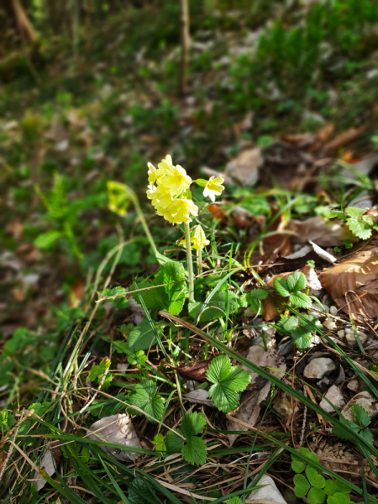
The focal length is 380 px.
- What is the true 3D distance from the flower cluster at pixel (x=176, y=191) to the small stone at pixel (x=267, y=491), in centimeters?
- About 25.3 centimeters
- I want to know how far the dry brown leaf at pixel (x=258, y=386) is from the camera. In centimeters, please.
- About 35.4 centimeters
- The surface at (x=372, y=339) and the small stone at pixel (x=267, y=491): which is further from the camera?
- The surface at (x=372, y=339)
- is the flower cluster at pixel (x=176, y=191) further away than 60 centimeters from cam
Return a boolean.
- False
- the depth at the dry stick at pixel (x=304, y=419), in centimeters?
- About 32.7 centimeters
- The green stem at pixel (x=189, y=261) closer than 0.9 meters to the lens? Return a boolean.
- True
